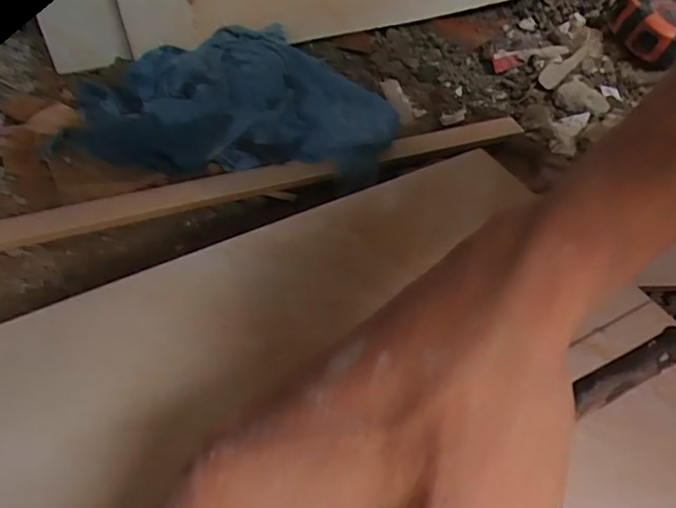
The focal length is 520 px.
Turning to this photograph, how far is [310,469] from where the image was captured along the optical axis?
0.396 feet

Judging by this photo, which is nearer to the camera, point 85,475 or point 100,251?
point 85,475

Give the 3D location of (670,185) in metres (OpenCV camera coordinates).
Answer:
(0.111, -0.023, 0.174)

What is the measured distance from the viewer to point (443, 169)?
356mm

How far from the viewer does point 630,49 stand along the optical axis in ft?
1.946

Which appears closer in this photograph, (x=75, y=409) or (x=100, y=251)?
(x=75, y=409)

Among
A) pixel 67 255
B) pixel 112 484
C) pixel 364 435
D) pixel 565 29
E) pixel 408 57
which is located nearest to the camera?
pixel 364 435

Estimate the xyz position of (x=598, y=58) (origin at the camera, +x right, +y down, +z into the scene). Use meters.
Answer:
(0.305, -0.228, 0.611)

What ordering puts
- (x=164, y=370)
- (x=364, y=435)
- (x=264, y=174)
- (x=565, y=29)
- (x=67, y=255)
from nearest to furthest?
(x=364, y=435) → (x=164, y=370) → (x=67, y=255) → (x=264, y=174) → (x=565, y=29)

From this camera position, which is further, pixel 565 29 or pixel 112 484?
pixel 565 29

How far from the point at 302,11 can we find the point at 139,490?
0.481 metres

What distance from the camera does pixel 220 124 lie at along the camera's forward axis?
40.6cm

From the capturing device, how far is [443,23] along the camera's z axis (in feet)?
2.082

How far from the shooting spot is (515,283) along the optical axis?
13.1 cm

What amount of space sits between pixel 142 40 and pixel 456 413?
0.503m

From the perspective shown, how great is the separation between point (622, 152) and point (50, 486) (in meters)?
0.257

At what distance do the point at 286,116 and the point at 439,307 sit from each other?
319 millimetres

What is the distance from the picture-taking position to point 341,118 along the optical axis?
0.437m

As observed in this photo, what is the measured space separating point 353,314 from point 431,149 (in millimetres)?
238

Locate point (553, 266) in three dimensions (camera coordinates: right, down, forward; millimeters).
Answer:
(55, 3, 133)

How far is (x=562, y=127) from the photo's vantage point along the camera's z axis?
50.0cm

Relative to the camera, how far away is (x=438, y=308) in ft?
0.430

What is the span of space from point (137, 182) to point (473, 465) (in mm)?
366
